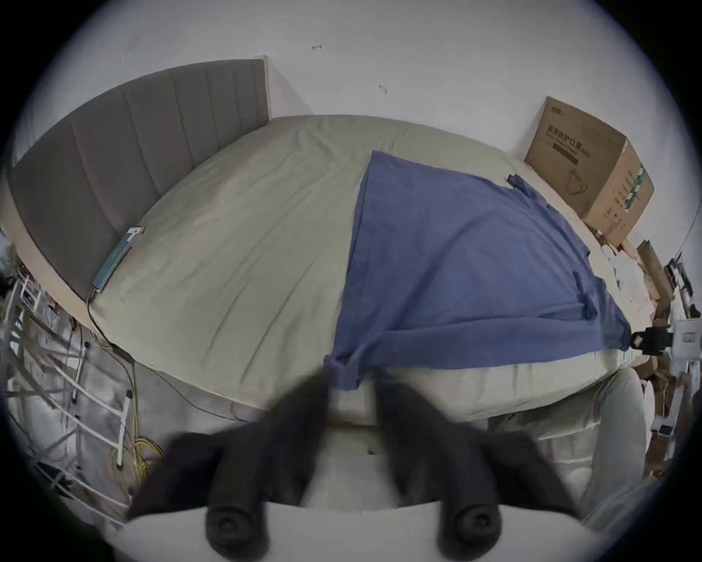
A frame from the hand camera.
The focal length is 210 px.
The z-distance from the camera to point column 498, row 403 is 151 millimetres.
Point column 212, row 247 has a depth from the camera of 251 millimetres.
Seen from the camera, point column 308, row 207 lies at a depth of 307 millimetres.
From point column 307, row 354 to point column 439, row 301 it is 149 millimetres.
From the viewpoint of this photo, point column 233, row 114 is 532 millimetres away.
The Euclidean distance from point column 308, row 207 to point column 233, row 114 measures 678 millimetres.
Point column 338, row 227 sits 280 millimetres from the camera.
